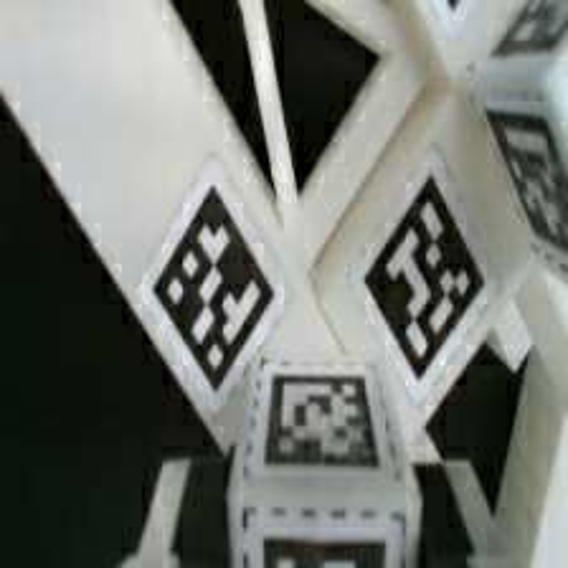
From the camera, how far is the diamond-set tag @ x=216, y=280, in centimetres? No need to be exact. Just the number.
9
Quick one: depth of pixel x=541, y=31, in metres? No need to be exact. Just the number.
0.07
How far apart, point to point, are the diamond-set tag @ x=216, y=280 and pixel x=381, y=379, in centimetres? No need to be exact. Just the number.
4
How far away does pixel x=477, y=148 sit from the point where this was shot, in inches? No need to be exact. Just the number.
4
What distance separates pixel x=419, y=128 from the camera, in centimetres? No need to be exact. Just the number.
9
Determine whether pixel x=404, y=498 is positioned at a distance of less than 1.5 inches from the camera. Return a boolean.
false
